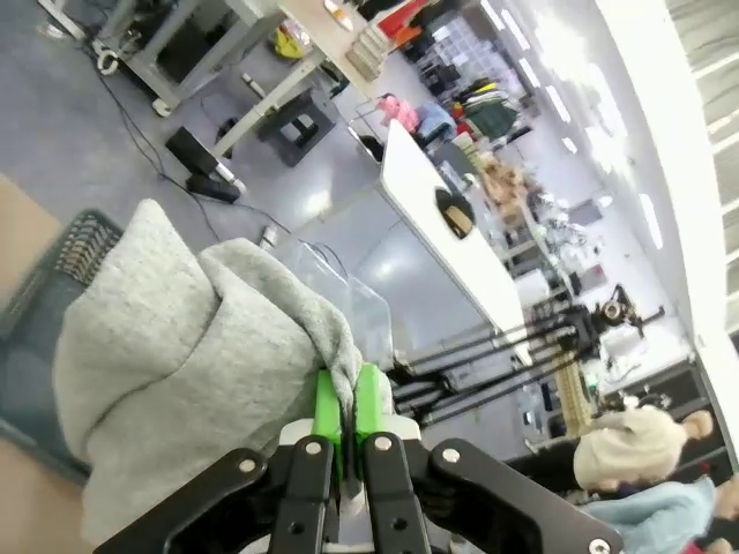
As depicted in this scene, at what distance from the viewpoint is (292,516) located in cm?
7.9

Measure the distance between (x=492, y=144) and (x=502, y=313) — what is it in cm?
568.7

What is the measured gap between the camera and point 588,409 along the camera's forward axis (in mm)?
4218

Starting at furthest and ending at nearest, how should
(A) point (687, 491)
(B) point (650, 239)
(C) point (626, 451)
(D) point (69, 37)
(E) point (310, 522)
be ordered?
(B) point (650, 239)
(C) point (626, 451)
(D) point (69, 37)
(A) point (687, 491)
(E) point (310, 522)

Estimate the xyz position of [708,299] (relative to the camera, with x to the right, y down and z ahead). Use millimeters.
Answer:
(6079, 254, 5776)

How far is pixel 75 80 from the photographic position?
4.607 ft

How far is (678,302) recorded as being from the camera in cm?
638.7

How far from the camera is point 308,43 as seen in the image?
11.047 ft

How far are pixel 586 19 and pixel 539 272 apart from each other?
4243 millimetres

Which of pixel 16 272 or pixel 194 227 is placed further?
pixel 194 227

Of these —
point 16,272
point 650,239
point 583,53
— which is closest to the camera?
point 16,272

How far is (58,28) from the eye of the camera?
1.346 meters

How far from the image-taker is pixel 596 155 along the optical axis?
639.4cm

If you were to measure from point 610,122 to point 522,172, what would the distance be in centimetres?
195.0

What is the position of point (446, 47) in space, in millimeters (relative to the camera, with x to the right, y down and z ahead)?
(1284, -3969, 6171)

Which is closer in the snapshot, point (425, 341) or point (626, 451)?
point (626, 451)

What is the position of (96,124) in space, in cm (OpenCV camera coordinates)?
(-118.8, -70.2, 146.0)

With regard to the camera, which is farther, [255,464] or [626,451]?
[626,451]

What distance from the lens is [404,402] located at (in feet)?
3.979

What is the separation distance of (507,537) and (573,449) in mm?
2741

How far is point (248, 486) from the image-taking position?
0.090 m

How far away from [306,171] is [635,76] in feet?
13.150

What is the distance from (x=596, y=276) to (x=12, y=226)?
25.738ft
